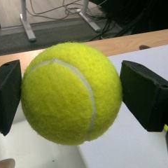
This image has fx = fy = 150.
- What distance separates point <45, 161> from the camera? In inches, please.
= 9.0
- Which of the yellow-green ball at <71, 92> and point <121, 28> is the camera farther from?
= point <121, 28>
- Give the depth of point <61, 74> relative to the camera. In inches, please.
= 3.3
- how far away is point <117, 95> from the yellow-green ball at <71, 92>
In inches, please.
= 1.3
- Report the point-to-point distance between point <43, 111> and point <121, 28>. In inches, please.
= 84.0
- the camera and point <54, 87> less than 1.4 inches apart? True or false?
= False
